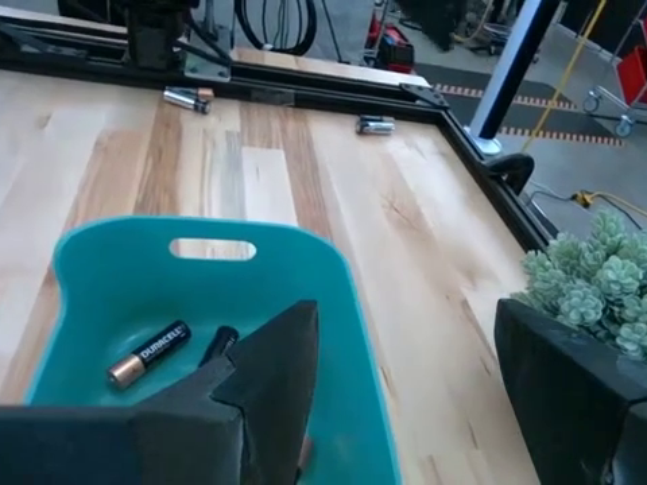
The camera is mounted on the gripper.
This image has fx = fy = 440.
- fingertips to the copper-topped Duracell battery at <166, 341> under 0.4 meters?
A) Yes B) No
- A
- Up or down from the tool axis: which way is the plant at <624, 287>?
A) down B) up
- A
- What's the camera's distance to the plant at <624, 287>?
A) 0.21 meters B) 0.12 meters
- A
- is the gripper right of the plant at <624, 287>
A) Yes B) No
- B
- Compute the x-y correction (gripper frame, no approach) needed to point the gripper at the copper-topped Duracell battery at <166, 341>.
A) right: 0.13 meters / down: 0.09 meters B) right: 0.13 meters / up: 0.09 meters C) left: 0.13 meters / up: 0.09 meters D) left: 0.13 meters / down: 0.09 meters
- D
